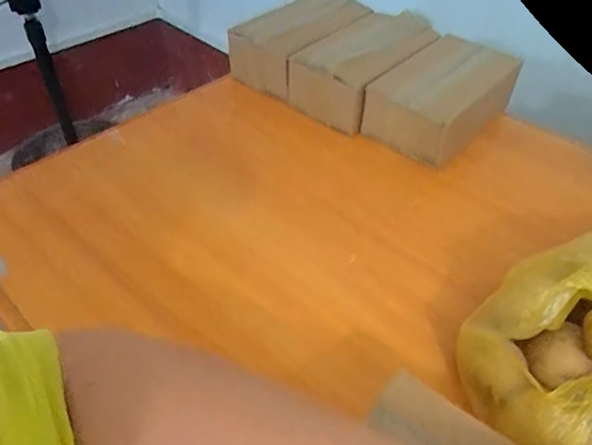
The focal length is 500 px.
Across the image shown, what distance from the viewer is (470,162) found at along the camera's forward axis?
2.017ft

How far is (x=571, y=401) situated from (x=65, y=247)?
22.30 inches

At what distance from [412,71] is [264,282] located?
0.36 meters

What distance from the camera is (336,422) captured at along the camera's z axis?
247 millimetres

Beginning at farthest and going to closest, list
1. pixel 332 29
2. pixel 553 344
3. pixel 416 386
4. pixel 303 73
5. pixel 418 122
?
pixel 332 29
pixel 303 73
pixel 418 122
pixel 553 344
pixel 416 386

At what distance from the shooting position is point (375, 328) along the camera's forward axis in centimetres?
44.4

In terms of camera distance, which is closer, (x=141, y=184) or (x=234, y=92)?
(x=141, y=184)

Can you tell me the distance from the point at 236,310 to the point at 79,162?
32.7 centimetres

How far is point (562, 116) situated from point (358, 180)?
80.2 centimetres

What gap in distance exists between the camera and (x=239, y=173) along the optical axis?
22.17 inches

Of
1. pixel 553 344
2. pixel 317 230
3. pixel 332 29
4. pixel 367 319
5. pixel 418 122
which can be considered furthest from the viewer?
pixel 332 29

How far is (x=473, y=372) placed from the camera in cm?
37.6

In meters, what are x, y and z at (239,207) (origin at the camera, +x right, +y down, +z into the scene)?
(-0.061, -0.016, 0.532)

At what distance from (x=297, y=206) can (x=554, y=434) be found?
1.002 ft

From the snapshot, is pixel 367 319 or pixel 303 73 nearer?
pixel 367 319

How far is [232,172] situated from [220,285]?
5.87 inches

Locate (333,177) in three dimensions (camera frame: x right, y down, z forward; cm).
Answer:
(4.3, -5.1, 57.6)

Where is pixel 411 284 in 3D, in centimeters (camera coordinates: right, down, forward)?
(10.9, 5.9, 47.5)

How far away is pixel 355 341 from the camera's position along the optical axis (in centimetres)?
43.5

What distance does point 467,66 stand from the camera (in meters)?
0.67

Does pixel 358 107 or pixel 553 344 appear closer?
pixel 553 344

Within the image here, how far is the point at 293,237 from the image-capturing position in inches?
19.68

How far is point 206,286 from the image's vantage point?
1.543 ft
